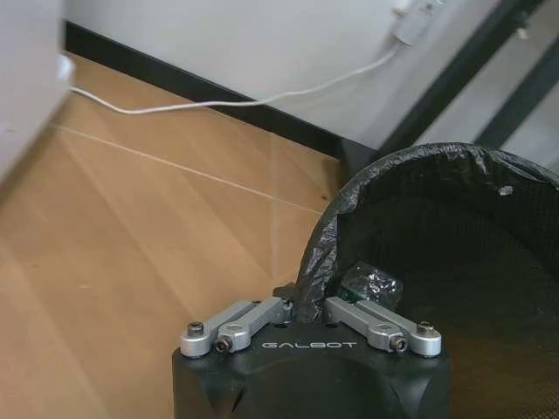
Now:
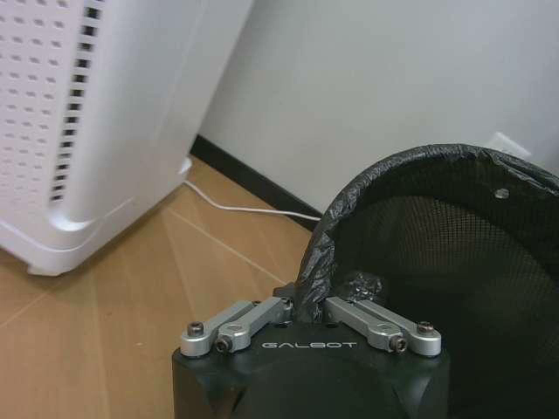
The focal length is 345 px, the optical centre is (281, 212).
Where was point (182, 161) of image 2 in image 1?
[57, 60]
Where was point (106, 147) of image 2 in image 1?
out of view
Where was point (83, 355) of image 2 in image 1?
[22, 319]
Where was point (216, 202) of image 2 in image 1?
[121, 107]
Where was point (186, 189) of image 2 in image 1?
[79, 99]
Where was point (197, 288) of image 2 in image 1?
[131, 211]
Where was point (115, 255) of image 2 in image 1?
[16, 199]
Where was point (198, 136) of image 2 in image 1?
[68, 24]
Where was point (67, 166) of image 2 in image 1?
out of view
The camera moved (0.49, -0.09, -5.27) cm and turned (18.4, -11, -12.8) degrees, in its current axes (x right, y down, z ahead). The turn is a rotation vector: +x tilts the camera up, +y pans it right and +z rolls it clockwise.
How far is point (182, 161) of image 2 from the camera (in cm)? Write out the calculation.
In image 1: (57, 60)
Lens distortion: small
Corrected for the turn = (57, 60) rotated by (-18.4, 11, 12.8) degrees = (177, 156)
Disparity in x = 177 - 182 = -5 px, too small to triangulate
Depth by eye ≈ 60.4 cm
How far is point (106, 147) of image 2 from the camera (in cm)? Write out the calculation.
In image 1: out of view, so can't triangulate
Depth by eye ≈ 34.7 cm
